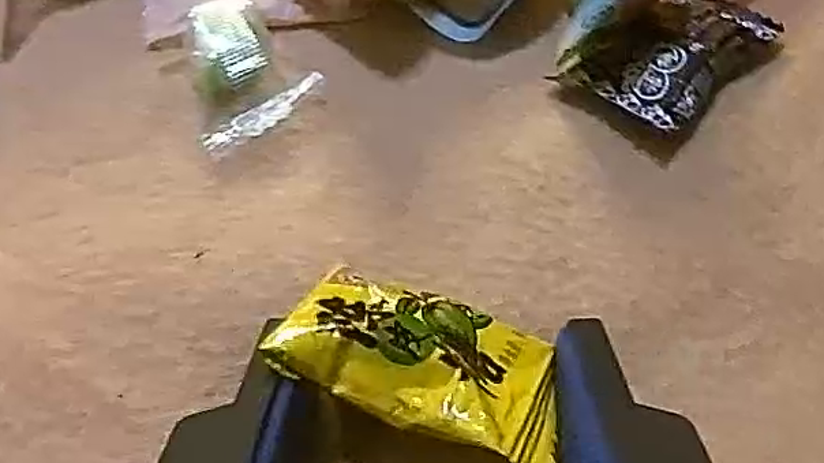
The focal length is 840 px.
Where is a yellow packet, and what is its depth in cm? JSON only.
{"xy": [418, 368], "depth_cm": 10.9}
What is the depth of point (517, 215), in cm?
14.6
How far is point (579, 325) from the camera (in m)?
0.115
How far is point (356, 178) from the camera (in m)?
0.151
